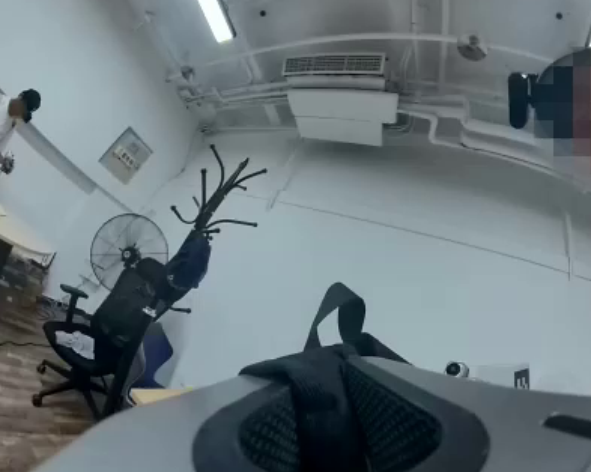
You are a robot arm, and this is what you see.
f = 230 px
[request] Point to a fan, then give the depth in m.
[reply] <122, 253>, 1.93m
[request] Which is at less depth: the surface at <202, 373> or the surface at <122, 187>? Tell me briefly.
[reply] the surface at <202, 373>
